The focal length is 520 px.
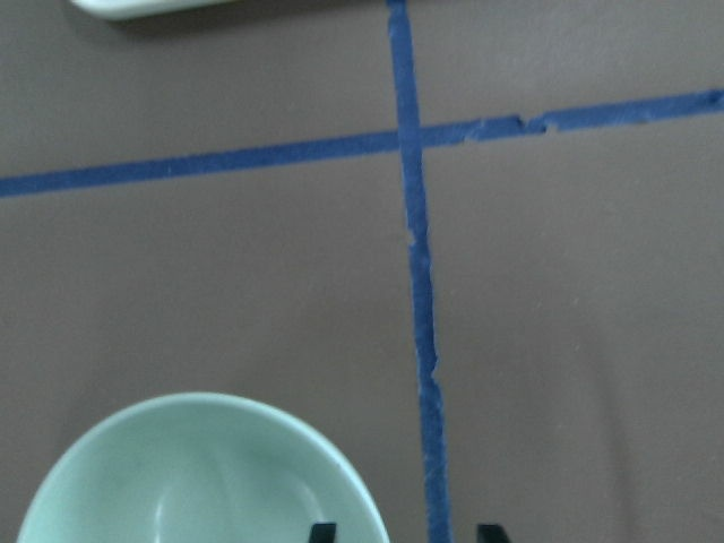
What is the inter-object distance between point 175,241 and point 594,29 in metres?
0.21

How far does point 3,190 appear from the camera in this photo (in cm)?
25.9

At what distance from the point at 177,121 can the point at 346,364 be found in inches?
5.55

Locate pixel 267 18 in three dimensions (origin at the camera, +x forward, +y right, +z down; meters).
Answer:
(0.250, -0.046, -0.120)

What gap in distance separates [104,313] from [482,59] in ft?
0.69

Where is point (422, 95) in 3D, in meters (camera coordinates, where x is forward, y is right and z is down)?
(0.236, 0.027, -0.079)

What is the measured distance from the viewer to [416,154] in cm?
23.3

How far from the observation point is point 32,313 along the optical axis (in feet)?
0.82

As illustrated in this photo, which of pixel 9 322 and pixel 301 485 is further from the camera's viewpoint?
pixel 9 322

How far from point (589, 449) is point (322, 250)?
138 millimetres

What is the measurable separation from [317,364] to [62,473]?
0.336 ft

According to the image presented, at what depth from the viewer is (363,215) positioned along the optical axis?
0.765ft

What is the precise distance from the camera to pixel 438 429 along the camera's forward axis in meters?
0.22

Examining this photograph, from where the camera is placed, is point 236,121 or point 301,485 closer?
point 301,485

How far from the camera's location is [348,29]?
0.24m

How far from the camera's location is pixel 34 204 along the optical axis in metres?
0.26

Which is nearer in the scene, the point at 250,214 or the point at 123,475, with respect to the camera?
the point at 123,475

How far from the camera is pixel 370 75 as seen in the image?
0.787ft

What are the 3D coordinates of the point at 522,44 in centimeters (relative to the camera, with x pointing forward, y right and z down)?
(23.2, 7.0, -10.0)

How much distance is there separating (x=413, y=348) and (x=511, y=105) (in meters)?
0.12

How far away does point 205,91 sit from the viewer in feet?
0.82
